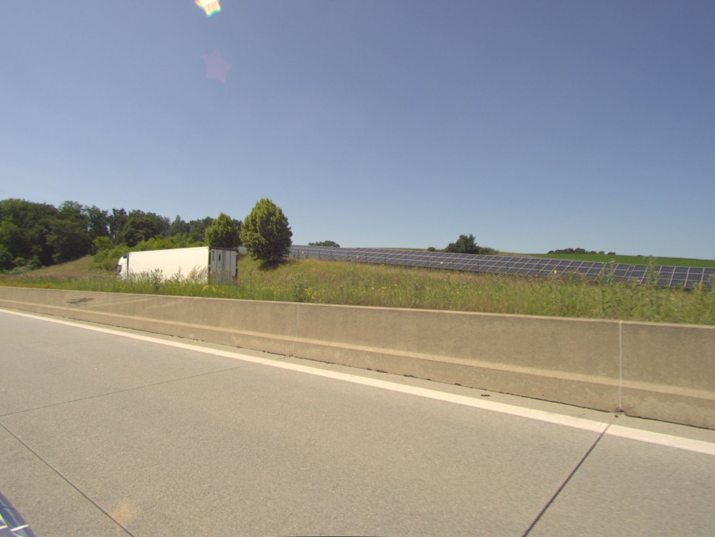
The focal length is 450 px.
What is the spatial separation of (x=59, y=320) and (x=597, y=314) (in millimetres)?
15258

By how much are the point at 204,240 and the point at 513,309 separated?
197 ft

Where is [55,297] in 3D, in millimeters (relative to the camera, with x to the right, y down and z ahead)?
(-11159, 1027, 15964)

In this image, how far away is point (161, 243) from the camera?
74.9 metres

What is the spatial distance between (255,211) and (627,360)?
5034cm

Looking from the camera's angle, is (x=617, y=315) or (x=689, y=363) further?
(x=617, y=315)

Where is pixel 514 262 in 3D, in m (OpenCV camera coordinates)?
(17.80, -0.63, 51.83)

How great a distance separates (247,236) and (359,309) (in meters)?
46.9

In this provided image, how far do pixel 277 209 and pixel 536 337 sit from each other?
49.7 metres

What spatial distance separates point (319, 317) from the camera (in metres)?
7.58

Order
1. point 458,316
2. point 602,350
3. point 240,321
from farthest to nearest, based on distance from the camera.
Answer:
1. point 240,321
2. point 458,316
3. point 602,350

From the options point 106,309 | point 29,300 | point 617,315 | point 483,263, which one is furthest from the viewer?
point 483,263

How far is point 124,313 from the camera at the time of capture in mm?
12228

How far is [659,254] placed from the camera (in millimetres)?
5499

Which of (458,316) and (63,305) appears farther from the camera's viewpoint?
(63,305)

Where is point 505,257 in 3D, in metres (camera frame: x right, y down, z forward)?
(17.56, -1.31, 53.96)

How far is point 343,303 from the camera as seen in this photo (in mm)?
7737

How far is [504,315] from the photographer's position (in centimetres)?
564

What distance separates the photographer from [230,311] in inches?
362

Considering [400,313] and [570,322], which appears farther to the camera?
[400,313]

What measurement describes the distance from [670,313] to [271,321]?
6021 millimetres

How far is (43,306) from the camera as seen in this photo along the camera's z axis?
54.3 feet

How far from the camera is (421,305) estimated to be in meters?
6.92
